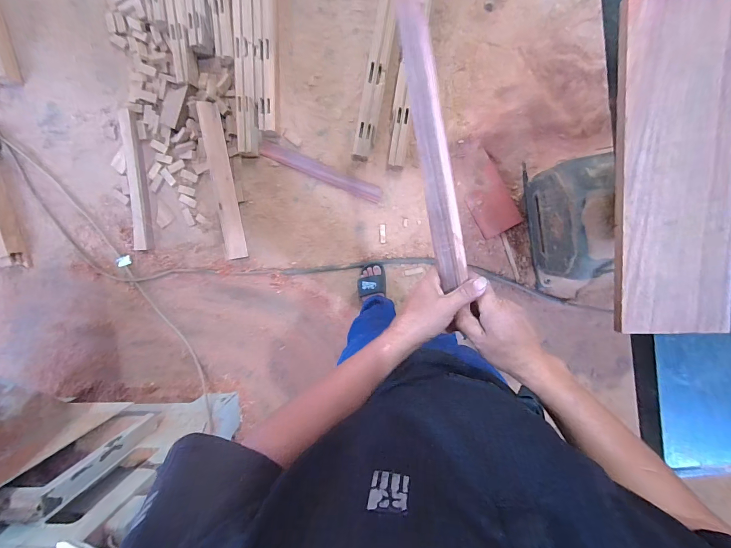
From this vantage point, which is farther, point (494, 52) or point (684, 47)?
point (494, 52)

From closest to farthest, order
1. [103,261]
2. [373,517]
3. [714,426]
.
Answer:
[373,517]
[714,426]
[103,261]

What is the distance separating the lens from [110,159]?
1.268m

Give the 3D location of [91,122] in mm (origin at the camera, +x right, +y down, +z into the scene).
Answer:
(-1153, -639, 1325)

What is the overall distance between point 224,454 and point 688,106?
71.8cm

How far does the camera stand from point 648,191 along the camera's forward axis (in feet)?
1.493

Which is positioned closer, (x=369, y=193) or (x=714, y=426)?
(x=714, y=426)

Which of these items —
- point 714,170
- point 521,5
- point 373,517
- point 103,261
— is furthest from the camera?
point 103,261

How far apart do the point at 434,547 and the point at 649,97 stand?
1.984 feet

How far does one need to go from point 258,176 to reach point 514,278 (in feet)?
3.683

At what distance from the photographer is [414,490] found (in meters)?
0.215

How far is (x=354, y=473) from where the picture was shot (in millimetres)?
225

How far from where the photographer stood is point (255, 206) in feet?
4.289

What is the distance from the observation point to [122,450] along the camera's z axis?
3.160ft

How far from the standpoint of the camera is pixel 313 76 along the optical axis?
1261 millimetres

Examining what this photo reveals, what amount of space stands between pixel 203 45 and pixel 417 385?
145.9 centimetres

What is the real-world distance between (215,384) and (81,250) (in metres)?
0.816

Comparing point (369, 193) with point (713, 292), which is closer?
point (713, 292)

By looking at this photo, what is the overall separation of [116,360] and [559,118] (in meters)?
2.149

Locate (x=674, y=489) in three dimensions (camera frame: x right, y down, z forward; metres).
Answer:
(0.301, 0.210, 0.307)

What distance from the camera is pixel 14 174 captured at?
134.3 cm

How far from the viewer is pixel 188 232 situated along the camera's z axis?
1.327 meters

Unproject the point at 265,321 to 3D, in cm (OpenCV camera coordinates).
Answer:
(-43.9, 20.8, 138.7)
